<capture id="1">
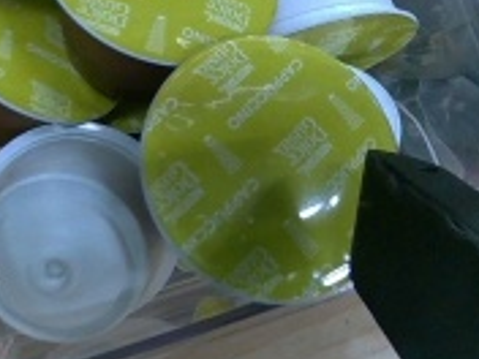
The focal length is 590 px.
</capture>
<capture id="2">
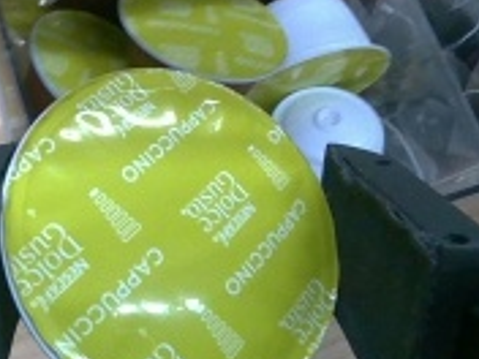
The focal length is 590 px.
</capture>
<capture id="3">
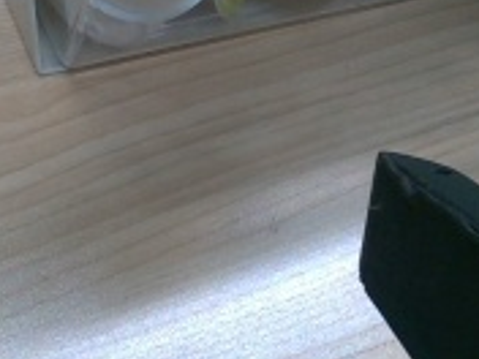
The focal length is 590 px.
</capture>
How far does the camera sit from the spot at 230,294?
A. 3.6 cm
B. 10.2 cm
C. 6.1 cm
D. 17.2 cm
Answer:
D
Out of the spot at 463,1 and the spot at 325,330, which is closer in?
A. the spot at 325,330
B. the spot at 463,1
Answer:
A
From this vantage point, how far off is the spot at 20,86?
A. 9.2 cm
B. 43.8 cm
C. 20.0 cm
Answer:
C
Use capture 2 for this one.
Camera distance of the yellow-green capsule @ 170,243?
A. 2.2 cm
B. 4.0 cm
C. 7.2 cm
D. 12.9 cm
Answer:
C
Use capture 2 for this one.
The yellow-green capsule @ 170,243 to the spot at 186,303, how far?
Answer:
0.7 cm
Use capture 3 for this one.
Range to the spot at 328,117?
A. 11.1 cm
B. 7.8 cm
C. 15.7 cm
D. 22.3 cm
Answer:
D
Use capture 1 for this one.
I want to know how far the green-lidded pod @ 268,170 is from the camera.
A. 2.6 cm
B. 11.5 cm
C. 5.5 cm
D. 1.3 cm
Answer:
B
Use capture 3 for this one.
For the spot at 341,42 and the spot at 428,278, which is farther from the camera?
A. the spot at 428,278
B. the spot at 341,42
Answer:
B
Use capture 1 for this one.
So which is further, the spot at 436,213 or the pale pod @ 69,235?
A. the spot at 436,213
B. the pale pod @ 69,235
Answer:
B
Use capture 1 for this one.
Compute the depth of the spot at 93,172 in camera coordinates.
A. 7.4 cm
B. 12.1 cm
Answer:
B
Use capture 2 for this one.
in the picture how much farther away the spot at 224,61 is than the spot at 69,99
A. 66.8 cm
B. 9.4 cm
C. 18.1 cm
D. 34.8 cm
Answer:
B
